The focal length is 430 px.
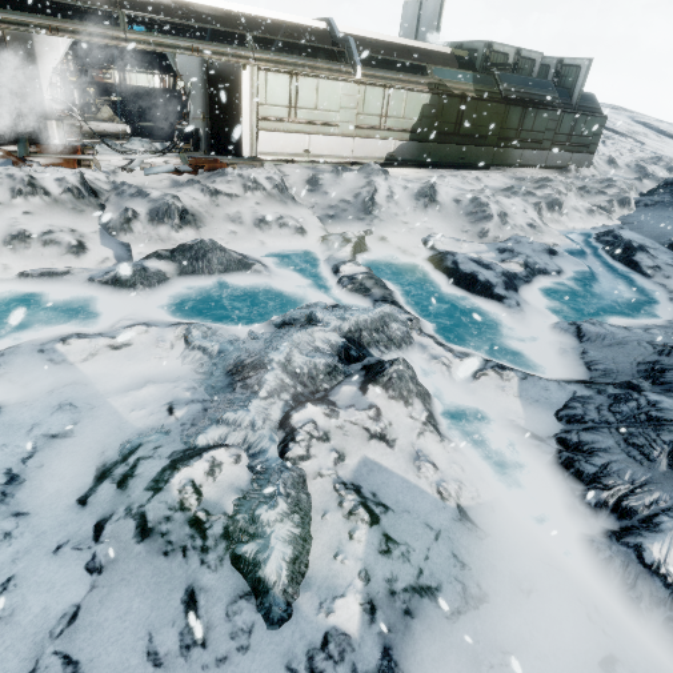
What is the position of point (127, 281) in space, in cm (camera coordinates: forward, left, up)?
(772, 372, 100)

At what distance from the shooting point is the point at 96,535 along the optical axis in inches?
147

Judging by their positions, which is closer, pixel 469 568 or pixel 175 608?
pixel 175 608

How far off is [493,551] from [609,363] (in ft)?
14.2

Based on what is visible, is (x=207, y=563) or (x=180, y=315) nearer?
(x=207, y=563)

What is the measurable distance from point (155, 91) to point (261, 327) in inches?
691

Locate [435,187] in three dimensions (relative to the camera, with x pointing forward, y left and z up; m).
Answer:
(13.70, -3.27, 4.96)

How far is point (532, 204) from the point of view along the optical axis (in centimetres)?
1485

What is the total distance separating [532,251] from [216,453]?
1062 centimetres

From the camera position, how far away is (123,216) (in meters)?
9.26

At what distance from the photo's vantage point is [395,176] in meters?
15.1

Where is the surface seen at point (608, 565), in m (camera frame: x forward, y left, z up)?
(4.06, -2.58, -2.15)

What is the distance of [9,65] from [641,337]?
15.4 m

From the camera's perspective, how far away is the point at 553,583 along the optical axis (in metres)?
3.95

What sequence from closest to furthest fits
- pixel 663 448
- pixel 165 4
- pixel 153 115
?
pixel 663 448, pixel 165 4, pixel 153 115

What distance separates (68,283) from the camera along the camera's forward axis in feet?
25.5

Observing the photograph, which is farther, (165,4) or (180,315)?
(165,4)

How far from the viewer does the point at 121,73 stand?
18.2 metres

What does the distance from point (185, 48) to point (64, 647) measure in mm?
14201

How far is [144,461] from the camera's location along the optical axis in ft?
14.2

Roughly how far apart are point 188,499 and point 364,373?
2719 millimetres

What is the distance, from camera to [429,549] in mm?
3909

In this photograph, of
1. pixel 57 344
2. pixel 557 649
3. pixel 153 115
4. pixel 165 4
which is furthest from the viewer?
pixel 153 115
